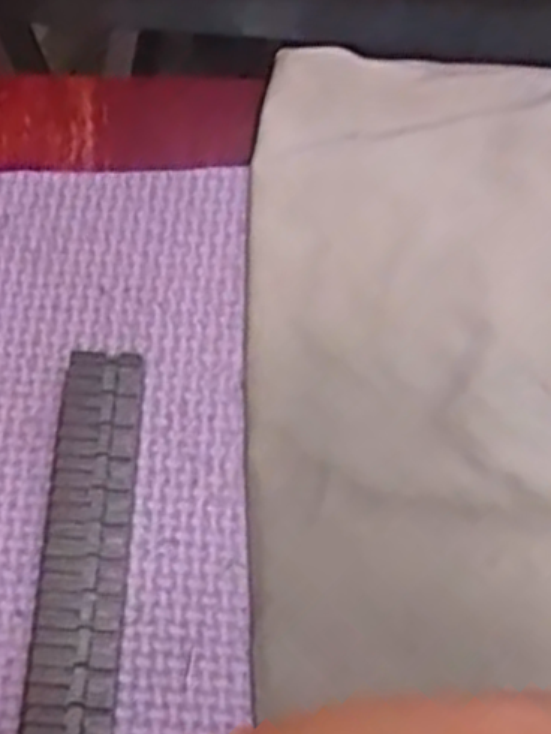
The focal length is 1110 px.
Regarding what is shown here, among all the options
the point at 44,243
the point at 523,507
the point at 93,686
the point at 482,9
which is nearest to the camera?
the point at 93,686

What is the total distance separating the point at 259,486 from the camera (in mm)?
264

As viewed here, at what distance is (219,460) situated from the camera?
26.7 cm

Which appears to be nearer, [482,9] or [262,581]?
[262,581]

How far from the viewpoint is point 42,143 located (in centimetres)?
31.7

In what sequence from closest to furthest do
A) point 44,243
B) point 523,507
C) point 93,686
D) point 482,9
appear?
point 93,686
point 523,507
point 44,243
point 482,9

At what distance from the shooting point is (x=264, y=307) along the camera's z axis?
28.4 cm

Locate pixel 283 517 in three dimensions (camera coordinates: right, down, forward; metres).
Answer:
(0.002, 0.035, 0.260)

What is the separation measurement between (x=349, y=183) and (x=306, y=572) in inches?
4.23

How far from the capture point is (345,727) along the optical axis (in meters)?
0.149

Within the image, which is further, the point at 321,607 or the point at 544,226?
the point at 544,226

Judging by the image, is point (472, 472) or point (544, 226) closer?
point (472, 472)

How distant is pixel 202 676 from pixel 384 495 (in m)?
0.058

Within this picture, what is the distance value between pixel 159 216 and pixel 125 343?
0.126 ft

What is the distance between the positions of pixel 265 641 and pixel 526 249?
0.402 ft

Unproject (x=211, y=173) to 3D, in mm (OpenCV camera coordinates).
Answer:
(-18, -54, 305)

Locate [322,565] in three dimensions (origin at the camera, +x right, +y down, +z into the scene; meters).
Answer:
(0.011, 0.045, 0.256)

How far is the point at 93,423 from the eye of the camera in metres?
0.261

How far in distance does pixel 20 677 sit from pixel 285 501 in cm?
7.1

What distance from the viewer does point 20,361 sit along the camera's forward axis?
0.277 metres

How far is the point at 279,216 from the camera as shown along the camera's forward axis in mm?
295

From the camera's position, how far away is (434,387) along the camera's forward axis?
272 mm

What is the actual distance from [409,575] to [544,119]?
0.135m
